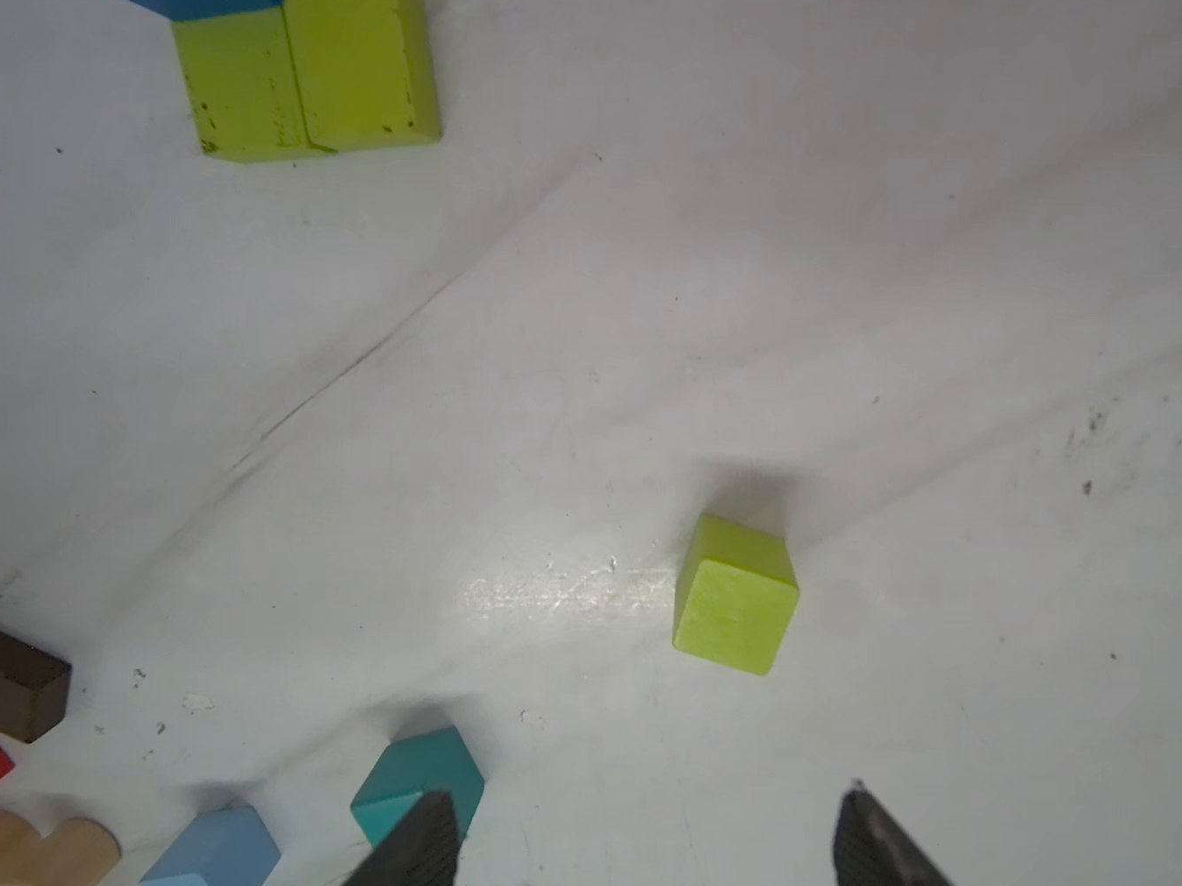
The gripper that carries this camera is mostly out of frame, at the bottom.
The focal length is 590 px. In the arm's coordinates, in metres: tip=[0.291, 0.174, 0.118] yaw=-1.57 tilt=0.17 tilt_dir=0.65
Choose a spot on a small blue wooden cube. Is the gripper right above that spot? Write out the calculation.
Small blue wooden cube: pixel (203, 880)
Going straight down, the gripper lands at: (671, 542)
Gap right in the picture: about -0.179 m
Gap up in the picture: about -0.131 m
Picture right, in the arm's axes = (cos(yaw), sin(yaw)) = (cos(-1.57), sin(-1.57)) = (0.001, -1.000)
Picture up, in the arm's axes = (-sin(yaw), cos(yaw)) = (1.000, 0.001)
Move = gap right * picture right + gap up * picture up = -0.179 * (0.001, -1.000) + (-0.131) * (1.000, 0.001) = (-0.131, 0.179) m
Goal = tip + move = (0.291, 0.174) + (-0.131, 0.179) = (0.160, 0.353) m
Length of the move = sqrt((-0.131)^2 + 0.179^2) = 0.222 m
Lined up (within 0.02 m)? 0.222 >= 0.02, so no
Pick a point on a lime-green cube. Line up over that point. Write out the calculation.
Lime-green cube: pixel (735, 591)
Going straight down, the gripper lands at: (671, 542)
Gap right in the picture: about 0.019 m
Gap up in the picture: about -0.001 m
Picture right, in the arm's axes = (cos(yaw), sin(yaw)) = (cos(-1.57), sin(-1.57)) = (0.001, -1.000)
Picture up, in the arm's axes = (-sin(yaw), cos(yaw)) = (1.000, 0.001)
Move = gap right * picture right + gap up * picture up = 0.019 * (0.001, -1.000) + (-0.001) * (1.000, 0.001) = (-0.001, -0.019) m
Goal = tip + move = (0.291, 0.174) + (-0.001, -0.019) = (0.290, 0.155) m
Length of the move = sqrt((-0.001)^2 + (-0.019)^2) = 0.019 m
Lined up already (within 0.02 m)? 0.019 < 0.02, so yes
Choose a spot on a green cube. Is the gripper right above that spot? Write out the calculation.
Green cube: pixel (355, 32)
Going straight down, the gripper lands at: (671, 542)
Gap right in the picture: about -0.077 m
Gap up in the picture: about 0.130 m
Picture right, in the arm's axes = (cos(yaw), sin(yaw)) = (cos(-1.57), sin(-1.57)) = (0.001, -1.000)
Picture up, in the arm's axes = (-sin(yaw), cos(yaw)) = (1.000, 0.001)
Move = gap right * picture right + gap up * picture up = -0.077 * (0.001, -1.000) + 0.130 * (1.000, 0.001) = (0.130, 0.077) m
Goal = tip + move = (0.291, 0.174) + (0.130, 0.077) = (0.421, 0.251) m
Length of the move = sqrt(0.130^2 + 0.077^2) = 0.151 m
Lined up (within 0.02 m)? 0.151 >= 0.02, so no
